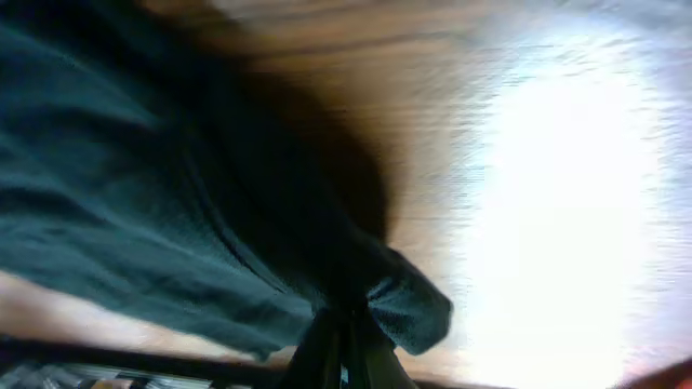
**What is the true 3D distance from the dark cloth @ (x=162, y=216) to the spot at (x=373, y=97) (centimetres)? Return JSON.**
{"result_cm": 10.3}

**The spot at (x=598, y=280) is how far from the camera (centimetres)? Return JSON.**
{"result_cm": 16.2}

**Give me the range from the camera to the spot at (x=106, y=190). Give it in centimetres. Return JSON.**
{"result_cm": 15.1}

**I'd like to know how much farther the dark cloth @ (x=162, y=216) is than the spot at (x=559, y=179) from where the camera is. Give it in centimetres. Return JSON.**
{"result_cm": 2.7}

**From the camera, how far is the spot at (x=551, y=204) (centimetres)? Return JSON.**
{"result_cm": 13.2}

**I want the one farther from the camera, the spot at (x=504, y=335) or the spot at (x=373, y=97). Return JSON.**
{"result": "spot at (x=504, y=335)"}

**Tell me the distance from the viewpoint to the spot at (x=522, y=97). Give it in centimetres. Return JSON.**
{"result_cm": 10.3}

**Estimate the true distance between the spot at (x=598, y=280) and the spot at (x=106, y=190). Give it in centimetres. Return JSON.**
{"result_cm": 22.6}

